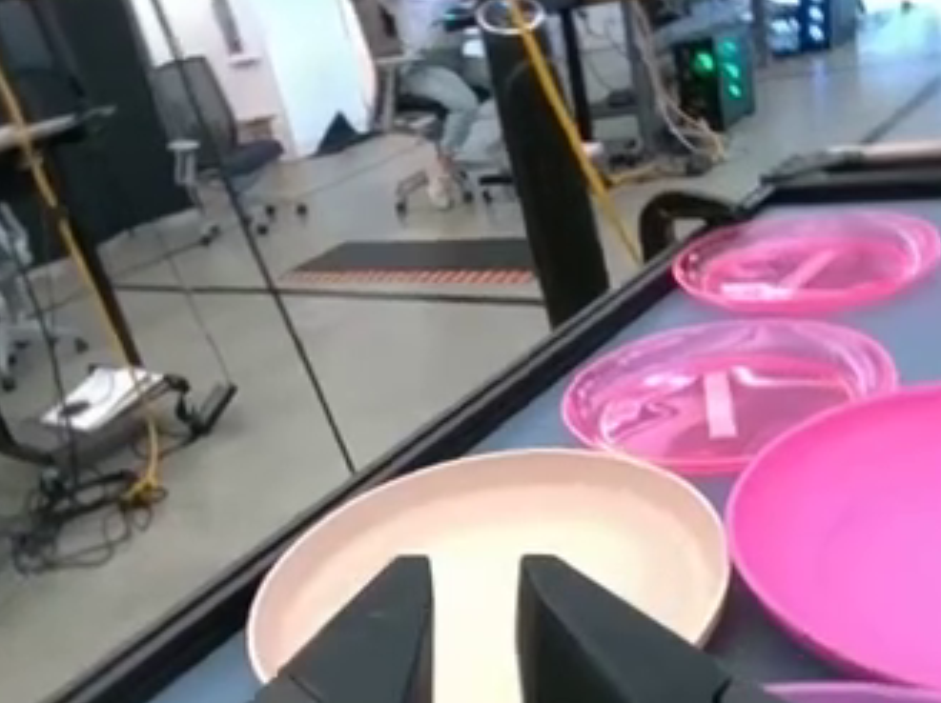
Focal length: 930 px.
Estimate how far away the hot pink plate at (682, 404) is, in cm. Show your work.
Physical size ~ 15.9 cm
Opposite edges: (568, 427), (890, 363)
Size in pixels = sqrt((890 - 568)**2 + (427 - 363)**2) = 328 px
Distance = focal length * physical size / size in pixels = 930 * 15.9 / 328 = 45.1 cm
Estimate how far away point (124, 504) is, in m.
2.770
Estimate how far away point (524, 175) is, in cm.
180.9
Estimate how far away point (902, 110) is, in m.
4.264
